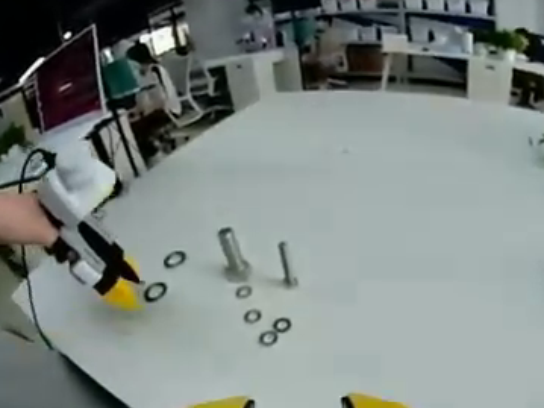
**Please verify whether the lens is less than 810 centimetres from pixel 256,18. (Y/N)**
Y

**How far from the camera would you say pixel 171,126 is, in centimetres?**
283.3 centimetres

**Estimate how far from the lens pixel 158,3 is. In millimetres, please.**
5037 millimetres

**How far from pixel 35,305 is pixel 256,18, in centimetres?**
526.6 centimetres

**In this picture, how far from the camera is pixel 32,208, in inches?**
10.7 inches

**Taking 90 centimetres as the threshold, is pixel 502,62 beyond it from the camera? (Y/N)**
Y

